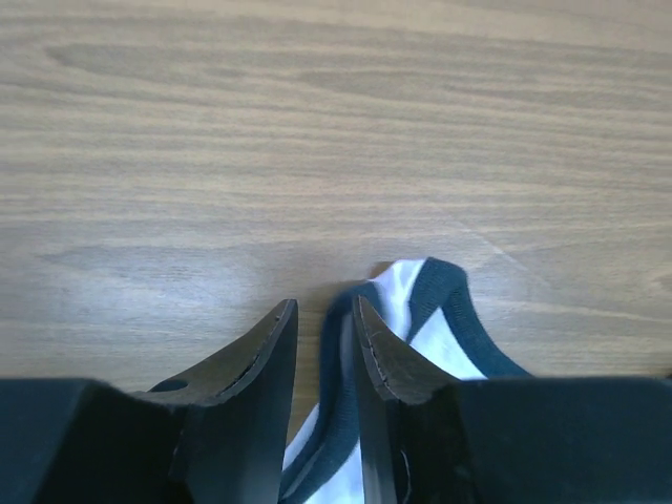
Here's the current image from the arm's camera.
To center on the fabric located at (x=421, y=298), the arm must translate right.
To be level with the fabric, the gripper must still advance 0.028 meters.
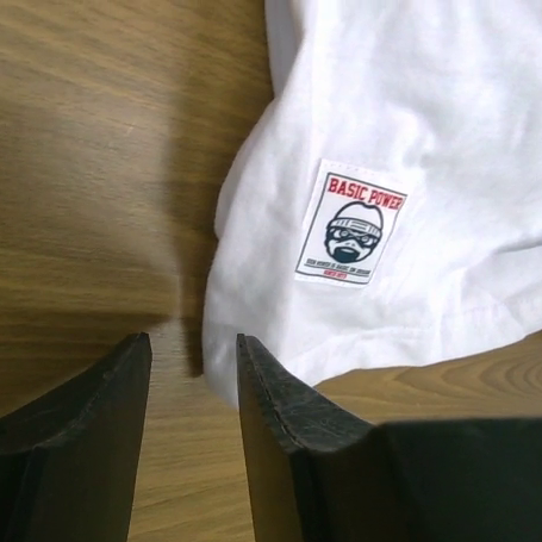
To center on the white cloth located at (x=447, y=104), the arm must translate right.
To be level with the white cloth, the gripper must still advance 0.056 meters.
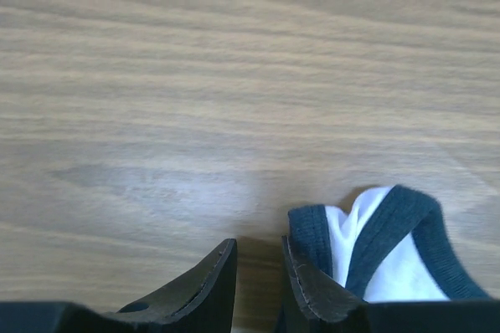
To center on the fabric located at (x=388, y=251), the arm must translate right.
